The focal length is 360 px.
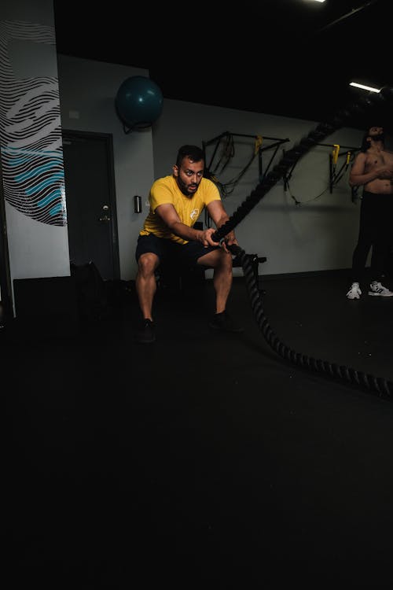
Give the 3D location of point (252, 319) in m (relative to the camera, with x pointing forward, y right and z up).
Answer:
(2.13, 0.33, -0.14)

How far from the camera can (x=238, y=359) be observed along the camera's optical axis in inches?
54.6

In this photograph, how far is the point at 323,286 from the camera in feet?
12.0

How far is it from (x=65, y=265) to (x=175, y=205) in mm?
875

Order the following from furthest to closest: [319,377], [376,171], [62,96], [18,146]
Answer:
1. [62,96]
2. [376,171]
3. [18,146]
4. [319,377]

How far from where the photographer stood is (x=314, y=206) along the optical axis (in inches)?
204

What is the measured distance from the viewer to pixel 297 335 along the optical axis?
1703 mm

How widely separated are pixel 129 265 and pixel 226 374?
2693 millimetres

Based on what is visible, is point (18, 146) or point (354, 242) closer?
point (18, 146)

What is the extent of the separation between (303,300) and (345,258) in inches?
127

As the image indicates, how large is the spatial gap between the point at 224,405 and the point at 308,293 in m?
2.37

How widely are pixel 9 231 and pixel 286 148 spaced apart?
12.7ft

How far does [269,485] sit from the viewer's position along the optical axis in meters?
0.64

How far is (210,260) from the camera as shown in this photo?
6.13 ft

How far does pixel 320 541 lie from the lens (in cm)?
51

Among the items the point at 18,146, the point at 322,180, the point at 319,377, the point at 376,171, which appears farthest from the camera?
the point at 322,180

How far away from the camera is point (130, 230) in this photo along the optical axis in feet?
12.2

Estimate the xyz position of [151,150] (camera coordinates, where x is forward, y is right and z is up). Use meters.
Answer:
(3.73, -0.46, 1.48)

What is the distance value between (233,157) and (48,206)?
285 cm

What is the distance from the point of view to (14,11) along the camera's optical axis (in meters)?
2.16

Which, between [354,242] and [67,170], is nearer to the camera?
[67,170]

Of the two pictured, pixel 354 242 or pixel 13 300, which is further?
pixel 354 242

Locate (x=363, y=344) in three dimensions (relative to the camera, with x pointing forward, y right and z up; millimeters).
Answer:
(1540, 706, -208)
